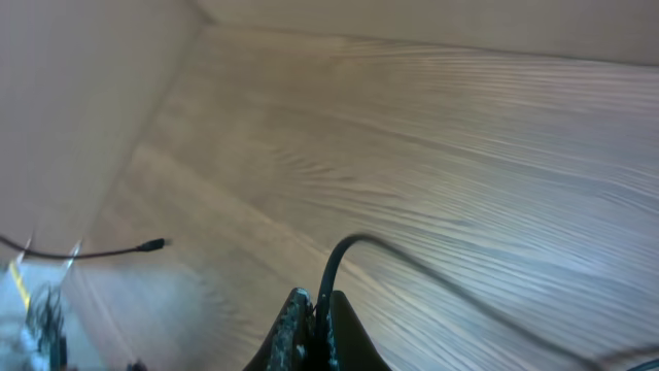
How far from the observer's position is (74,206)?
84.3 cm

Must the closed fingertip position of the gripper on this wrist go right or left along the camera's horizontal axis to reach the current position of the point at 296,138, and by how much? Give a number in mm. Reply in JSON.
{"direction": "left", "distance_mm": 57}

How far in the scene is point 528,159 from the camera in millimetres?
425

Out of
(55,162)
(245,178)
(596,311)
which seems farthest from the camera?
(55,162)

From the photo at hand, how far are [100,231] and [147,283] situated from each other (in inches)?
10.59

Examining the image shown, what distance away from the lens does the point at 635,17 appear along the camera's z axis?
0.354 metres

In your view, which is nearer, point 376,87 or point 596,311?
point 596,311

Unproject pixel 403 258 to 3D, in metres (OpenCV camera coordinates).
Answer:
(0.105, 0.102, 0.460)

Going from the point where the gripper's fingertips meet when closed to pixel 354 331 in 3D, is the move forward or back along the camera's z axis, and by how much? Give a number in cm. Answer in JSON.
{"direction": "back", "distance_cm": 2.6}

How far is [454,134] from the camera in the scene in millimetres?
483

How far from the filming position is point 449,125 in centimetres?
49.1

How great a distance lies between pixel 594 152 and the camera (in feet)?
1.289

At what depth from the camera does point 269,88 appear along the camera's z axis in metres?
0.711

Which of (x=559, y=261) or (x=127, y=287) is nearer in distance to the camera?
(x=559, y=261)

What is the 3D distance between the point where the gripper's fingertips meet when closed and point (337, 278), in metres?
0.416

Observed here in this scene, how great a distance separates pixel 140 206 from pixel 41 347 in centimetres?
246.4

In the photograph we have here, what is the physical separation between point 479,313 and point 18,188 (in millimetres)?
957

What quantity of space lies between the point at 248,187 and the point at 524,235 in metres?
0.464

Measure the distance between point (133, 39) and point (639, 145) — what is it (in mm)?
1003

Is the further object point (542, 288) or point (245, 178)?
point (245, 178)

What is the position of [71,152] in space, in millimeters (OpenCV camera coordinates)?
(-619, -77, 803)

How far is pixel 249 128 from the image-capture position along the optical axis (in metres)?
0.700

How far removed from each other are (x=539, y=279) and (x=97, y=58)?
3.193 feet

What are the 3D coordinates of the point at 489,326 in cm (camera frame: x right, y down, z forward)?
(19.0, 16.6, 38.7)

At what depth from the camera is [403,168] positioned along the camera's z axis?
0.504 metres

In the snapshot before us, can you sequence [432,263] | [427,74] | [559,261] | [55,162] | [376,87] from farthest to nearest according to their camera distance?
[55,162]
[376,87]
[427,74]
[432,263]
[559,261]

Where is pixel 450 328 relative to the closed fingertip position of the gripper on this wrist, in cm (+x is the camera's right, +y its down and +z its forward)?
(15.1, 14.1, 31.0)
